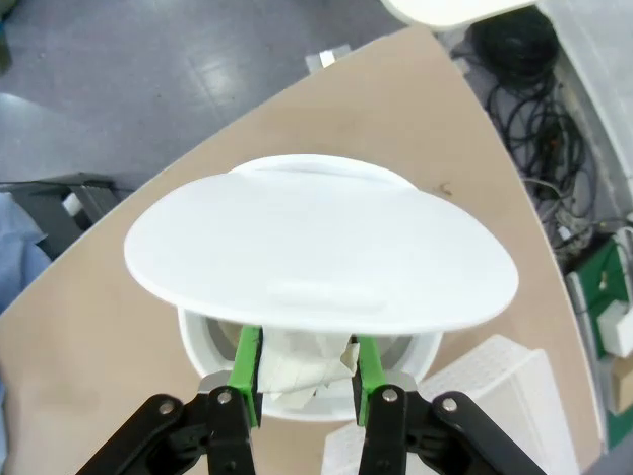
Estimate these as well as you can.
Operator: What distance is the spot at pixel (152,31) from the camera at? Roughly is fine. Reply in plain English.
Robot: The spot at pixel (152,31) lies at roughly 113cm from the camera.
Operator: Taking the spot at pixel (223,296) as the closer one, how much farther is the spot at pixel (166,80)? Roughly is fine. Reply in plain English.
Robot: Depth-wise, the spot at pixel (166,80) exceeds the spot at pixel (223,296) by 109cm.
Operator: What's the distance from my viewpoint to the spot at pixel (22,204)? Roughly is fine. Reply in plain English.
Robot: Seen from the camera, the spot at pixel (22,204) lies at a depth of 66cm.
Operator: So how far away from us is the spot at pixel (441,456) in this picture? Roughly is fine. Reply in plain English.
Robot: The picture puts the spot at pixel (441,456) at a depth of 9cm.
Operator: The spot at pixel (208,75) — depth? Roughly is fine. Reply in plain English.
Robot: The depth at the spot at pixel (208,75) is 116cm.
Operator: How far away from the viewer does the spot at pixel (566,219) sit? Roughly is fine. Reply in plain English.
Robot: The distance from the camera to the spot at pixel (566,219) comes out to 116cm.
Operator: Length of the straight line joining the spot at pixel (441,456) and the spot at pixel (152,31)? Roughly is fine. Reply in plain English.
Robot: The spot at pixel (152,31) lies at a distance from the spot at pixel (441,456) of about 148cm.
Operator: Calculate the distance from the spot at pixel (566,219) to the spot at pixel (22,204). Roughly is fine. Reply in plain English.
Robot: Taking depth into account, the spot at pixel (566,219) and the spot at pixel (22,204) are 169cm apart.
